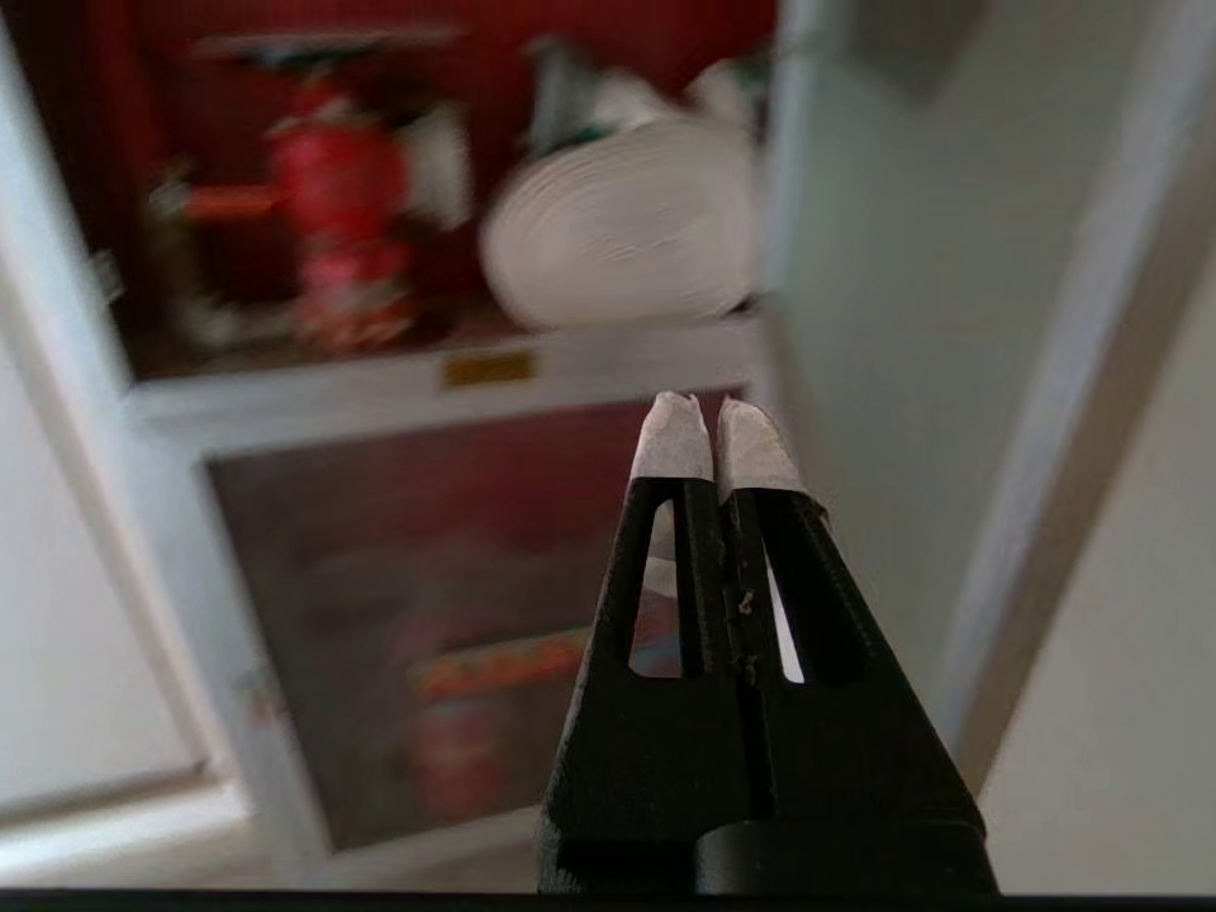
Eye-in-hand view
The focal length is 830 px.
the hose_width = 180mm
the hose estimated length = 263mm
